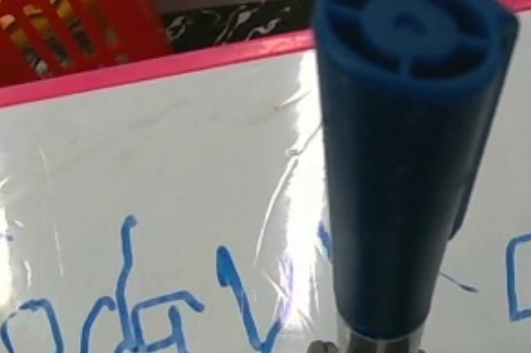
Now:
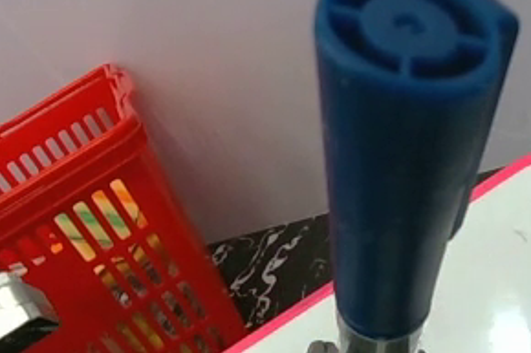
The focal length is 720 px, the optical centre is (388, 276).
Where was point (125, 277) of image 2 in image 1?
[44, 37]
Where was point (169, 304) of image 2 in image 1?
hidden
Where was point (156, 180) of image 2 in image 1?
out of view
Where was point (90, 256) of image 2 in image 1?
out of view
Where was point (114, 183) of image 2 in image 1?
out of view
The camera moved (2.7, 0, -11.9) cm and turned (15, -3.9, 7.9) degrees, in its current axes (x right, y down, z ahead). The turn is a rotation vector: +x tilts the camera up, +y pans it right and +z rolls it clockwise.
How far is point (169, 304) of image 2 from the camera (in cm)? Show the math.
Same point in image 1: hidden, so can't triangulate
Depth by eye ~ 59.3 cm
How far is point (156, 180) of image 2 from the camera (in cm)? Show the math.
Same point in image 1: out of view, so can't triangulate
Depth by eye ~ 54.3 cm
